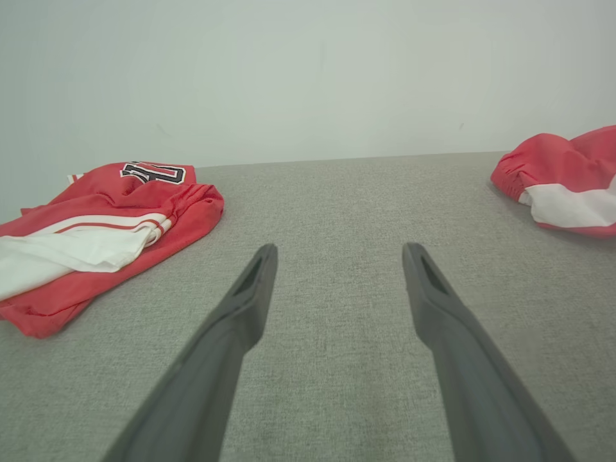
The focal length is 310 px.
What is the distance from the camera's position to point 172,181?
354mm

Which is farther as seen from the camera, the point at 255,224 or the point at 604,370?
the point at 255,224

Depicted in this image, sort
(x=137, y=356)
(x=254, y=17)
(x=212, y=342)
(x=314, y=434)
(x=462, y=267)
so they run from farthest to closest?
(x=254, y=17)
(x=462, y=267)
(x=137, y=356)
(x=314, y=434)
(x=212, y=342)

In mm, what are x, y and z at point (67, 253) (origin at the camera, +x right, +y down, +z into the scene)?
(-200, 19, 269)

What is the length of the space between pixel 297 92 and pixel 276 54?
7.0 cm

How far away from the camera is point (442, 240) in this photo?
26.3 centimetres

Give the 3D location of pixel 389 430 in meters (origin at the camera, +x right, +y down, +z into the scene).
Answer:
(0.044, 0.109, 0.160)

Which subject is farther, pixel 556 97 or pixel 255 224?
pixel 556 97

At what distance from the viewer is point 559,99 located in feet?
1.827

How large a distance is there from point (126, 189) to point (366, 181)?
0.253 m

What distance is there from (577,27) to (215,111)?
26.19 inches

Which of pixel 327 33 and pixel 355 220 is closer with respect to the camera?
pixel 355 220

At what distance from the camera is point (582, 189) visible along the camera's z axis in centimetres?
23.9

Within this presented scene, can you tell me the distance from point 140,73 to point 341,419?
648 mm

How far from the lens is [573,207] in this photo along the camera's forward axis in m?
0.235

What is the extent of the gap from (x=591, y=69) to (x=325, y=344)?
28.23 inches

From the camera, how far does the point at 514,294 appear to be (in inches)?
8.32

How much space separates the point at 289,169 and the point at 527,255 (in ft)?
0.999

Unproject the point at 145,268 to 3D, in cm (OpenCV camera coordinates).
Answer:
(-14.0, 3.3, 27.8)

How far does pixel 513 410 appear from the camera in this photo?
5.4 cm

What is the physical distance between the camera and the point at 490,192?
12.72 inches

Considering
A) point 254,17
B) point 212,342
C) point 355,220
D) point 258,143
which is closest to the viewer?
point 212,342

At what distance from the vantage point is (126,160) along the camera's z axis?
664 mm
